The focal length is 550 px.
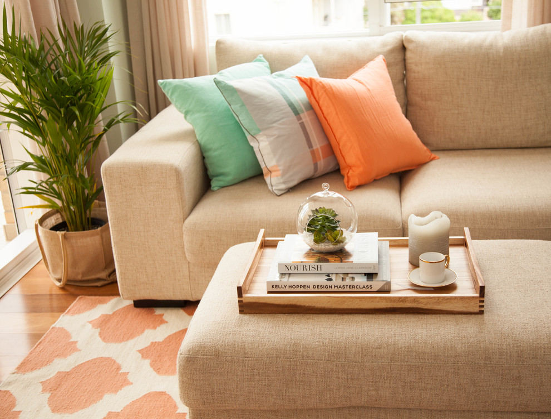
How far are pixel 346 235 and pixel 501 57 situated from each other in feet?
4.60

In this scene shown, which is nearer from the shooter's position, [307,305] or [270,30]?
[307,305]

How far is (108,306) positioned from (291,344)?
1219 mm

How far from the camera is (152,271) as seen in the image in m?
2.07

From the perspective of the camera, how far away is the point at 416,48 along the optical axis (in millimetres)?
2402

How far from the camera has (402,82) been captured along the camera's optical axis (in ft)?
8.04

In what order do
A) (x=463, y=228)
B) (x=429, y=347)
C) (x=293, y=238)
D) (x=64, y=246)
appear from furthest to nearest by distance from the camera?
(x=64, y=246) → (x=463, y=228) → (x=293, y=238) → (x=429, y=347)

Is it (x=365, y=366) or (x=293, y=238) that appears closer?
(x=365, y=366)

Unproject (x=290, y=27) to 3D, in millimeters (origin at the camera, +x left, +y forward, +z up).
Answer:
(-85, 3209, 1055)

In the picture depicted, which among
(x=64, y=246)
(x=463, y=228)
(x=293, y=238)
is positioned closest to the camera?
(x=293, y=238)

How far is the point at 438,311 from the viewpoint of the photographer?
4.17 feet

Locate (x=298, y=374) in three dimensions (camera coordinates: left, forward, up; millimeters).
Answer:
(-50, 1222, -363)

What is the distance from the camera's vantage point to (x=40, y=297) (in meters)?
2.33

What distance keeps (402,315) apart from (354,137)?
0.95 metres

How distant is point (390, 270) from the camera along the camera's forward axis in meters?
1.38

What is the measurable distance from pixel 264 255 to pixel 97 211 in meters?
1.32

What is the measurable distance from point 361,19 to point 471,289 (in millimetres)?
2235

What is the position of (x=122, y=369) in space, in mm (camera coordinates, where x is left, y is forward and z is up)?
(506, 1830, -527)

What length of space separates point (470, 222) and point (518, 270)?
1.43ft

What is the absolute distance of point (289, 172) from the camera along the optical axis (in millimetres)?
2057

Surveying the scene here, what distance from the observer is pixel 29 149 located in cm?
262

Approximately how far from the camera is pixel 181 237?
2004 mm
